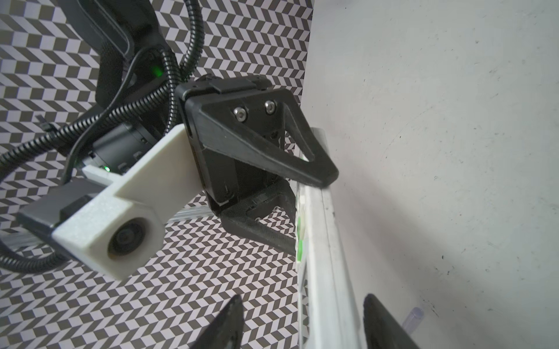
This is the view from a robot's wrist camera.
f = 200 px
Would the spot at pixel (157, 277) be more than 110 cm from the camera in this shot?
no
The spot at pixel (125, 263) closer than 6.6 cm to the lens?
no
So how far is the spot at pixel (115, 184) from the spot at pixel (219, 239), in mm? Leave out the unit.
641
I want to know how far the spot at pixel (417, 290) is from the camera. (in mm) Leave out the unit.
329
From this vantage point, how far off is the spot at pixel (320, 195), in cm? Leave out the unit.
10.1
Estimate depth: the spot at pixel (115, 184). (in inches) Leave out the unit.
4.1
